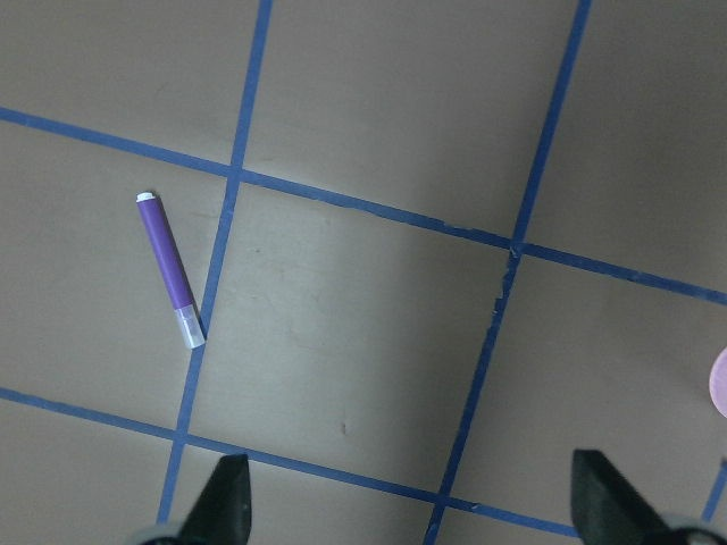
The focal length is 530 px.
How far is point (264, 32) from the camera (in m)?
0.415
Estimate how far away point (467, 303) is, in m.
0.451
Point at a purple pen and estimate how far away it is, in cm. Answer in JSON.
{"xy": [150, 207], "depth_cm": 42.7}
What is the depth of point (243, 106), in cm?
42.5
